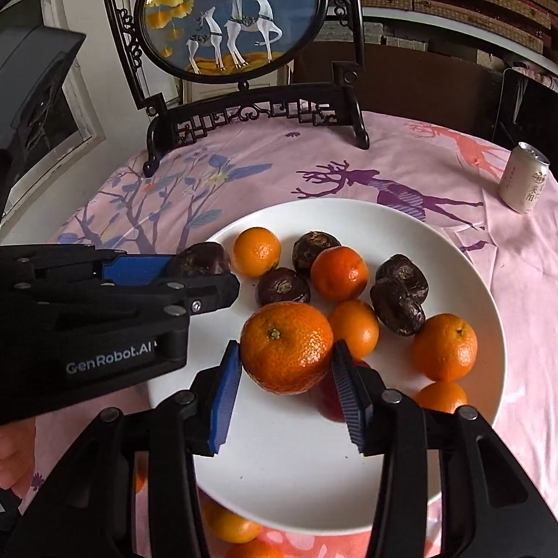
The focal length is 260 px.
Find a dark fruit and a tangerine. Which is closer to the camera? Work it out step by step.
Dark fruit: at (401, 268), depth ~ 19.0 cm
Tangerine: at (286, 340), depth ~ 10.7 cm
Compare the depths: 10.7 < 19.0
Closer to the camera: tangerine
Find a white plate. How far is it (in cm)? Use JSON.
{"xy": [289, 469], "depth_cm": 13.4}
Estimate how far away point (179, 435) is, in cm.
5.7
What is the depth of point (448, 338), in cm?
13.6
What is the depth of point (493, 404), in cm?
11.6
